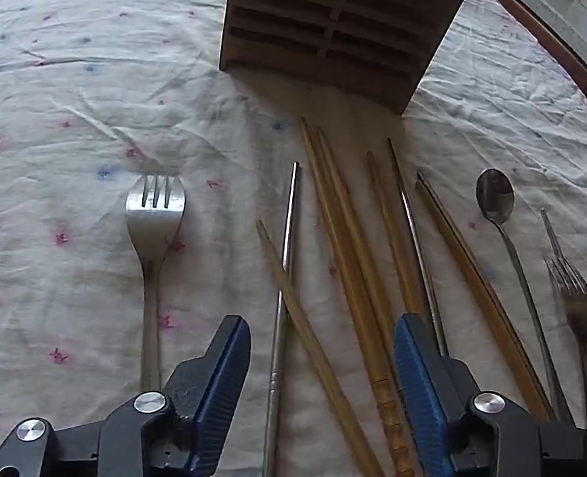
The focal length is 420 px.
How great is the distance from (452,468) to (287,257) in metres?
0.142

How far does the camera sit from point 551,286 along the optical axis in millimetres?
233

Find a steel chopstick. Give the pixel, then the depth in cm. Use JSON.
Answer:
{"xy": [279, 351], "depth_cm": 17.3}

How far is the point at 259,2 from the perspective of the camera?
0.773 feet

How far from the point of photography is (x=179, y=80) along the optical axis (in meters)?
0.257

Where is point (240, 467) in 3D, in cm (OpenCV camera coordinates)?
(-2.1, 8.8, 14.2)

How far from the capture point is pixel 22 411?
0.130 m

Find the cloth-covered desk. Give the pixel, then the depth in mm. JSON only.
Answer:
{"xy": [0, 154], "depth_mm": 192}

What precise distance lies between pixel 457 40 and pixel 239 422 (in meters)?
0.445

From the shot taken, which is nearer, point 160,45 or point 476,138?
point 160,45

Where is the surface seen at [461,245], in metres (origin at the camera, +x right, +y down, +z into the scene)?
(0.097, 0.005, 0.227)

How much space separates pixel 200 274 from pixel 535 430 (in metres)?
0.150

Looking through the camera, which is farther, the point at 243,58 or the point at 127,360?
the point at 243,58

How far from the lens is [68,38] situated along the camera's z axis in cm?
26.2

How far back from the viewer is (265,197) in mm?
219

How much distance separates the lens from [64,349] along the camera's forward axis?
149 millimetres

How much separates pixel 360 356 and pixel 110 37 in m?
0.282

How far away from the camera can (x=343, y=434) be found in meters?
0.158

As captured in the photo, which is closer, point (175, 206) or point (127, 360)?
point (127, 360)
